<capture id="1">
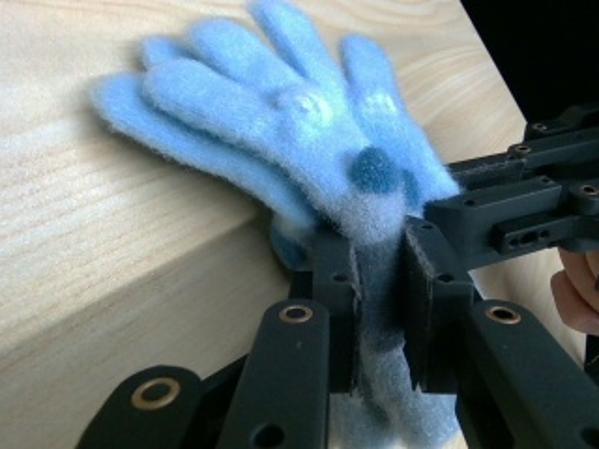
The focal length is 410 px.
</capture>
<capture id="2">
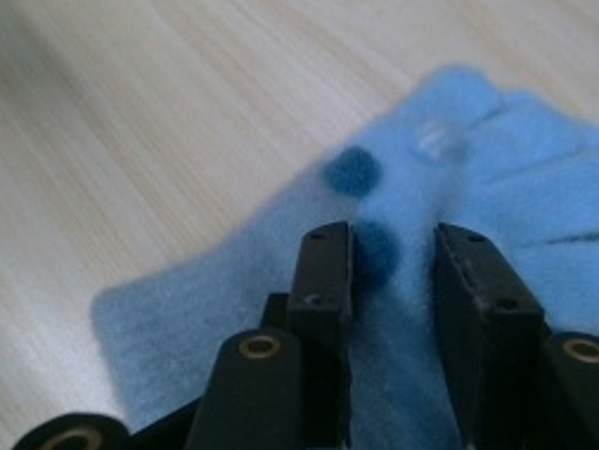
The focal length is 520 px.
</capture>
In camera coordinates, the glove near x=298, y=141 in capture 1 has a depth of 3 inches.
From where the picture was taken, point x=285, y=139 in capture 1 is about 3 inches away.
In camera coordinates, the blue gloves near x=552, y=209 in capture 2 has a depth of 4 inches.
